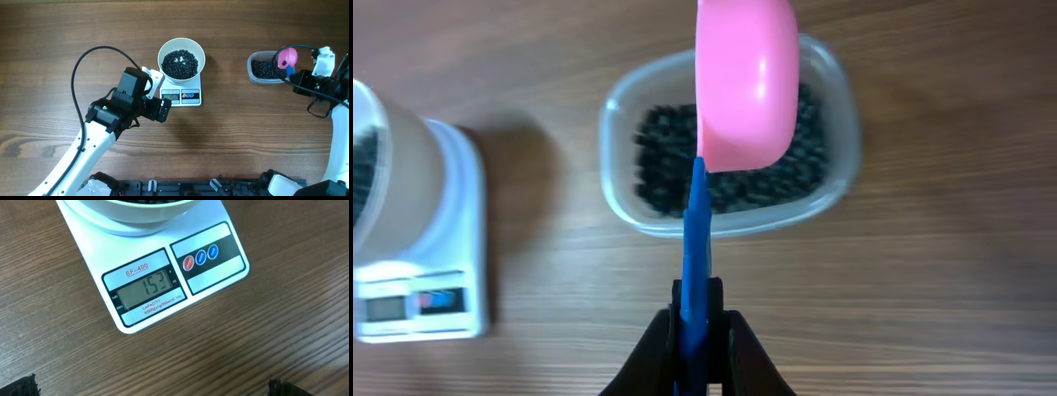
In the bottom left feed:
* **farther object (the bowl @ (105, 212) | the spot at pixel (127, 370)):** the spot at pixel (127, 370)
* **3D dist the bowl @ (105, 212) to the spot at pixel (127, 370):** 5.8 inches
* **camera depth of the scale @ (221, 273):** 10.3 inches
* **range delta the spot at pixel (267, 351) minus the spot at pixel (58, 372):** 2.1 inches
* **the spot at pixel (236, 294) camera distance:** 11.0 inches
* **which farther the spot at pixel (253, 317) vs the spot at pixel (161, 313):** the spot at pixel (253, 317)
